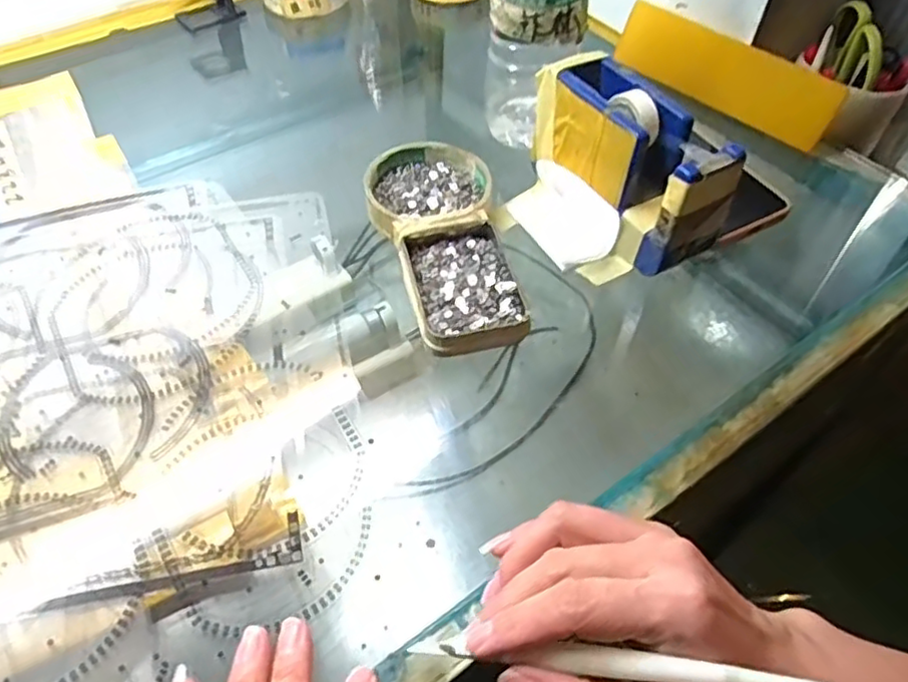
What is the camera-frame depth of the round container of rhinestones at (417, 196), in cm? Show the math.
Edges: (367, 208), (488, 169)
Physical span across the line of sight ≈ 8.4 cm
Span in pixels = √((488 − 367)² + (208 − 169)²) = 127 px
Focal length ≈ 660 px
Depth = focal length × physical span / span in pixels = 660 × 8.4 / 127 = 43.7 cm
